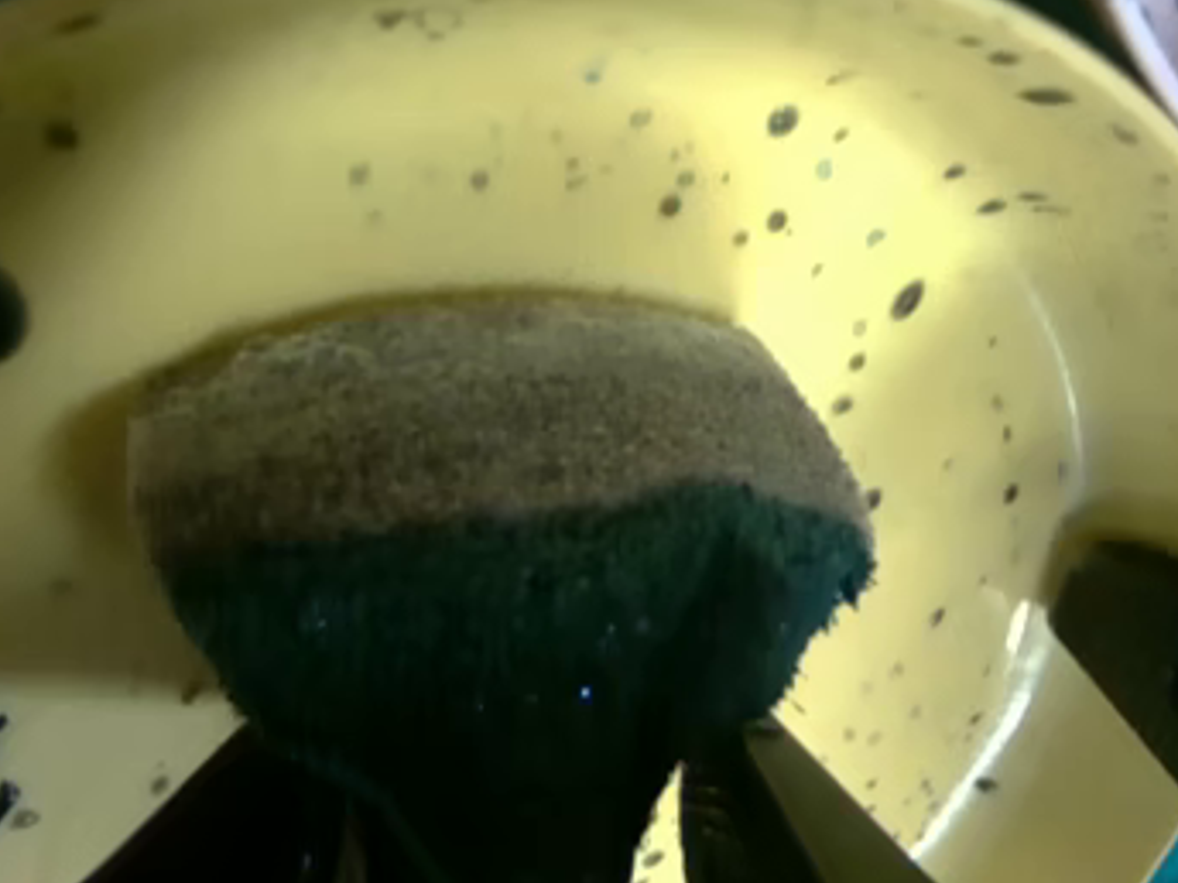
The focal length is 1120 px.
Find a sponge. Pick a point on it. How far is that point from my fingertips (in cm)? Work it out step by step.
Where the fingertips would meet: at (501, 732), depth: about 9.5 cm
Sponge: at (498, 501), depth: about 7.6 cm
Forward = object depth - fingertip depth = 7.6 - 9.5 = -1.9 cm
Right of the fingertips: about 0.0 cm
Down from the fingertips: about -2.3 cm
Distance = sqrt(forward^2 + right^2 + down^2) = sqrt((-1.9)^2 + 0.0^2 + (-2.3)^2) = 3.0 cm
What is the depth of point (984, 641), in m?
0.135
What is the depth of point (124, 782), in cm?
10.0
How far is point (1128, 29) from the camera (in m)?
0.073
